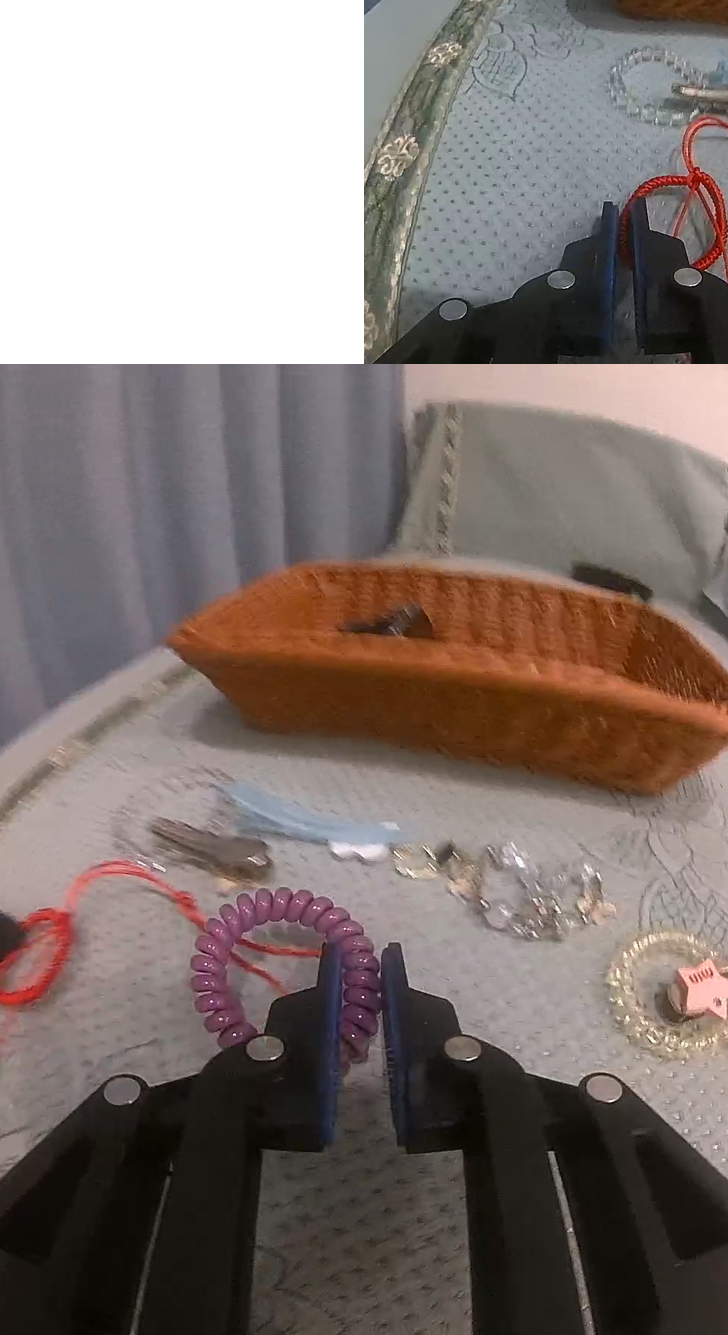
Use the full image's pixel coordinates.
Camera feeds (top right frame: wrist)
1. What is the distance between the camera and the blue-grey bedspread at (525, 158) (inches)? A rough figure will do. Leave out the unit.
6
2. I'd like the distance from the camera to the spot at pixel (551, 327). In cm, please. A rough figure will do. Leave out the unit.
7
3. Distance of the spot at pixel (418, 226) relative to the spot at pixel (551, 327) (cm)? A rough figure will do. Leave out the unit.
9
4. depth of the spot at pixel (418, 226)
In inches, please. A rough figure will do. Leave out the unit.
6
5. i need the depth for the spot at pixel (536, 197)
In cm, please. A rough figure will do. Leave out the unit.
14
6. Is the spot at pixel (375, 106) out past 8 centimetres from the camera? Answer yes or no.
yes
